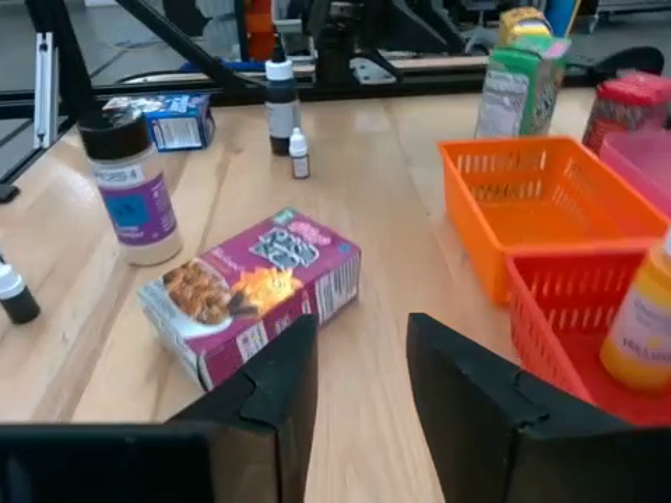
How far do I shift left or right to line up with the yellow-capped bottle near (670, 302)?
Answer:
5.9 inches right
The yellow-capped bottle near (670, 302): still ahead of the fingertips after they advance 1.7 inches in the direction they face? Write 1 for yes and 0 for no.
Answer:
1
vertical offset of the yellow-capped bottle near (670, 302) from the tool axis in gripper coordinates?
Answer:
1.4 inches down
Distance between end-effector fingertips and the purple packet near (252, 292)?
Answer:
About 6.0 inches
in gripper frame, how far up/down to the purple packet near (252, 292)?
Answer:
2.2 inches down
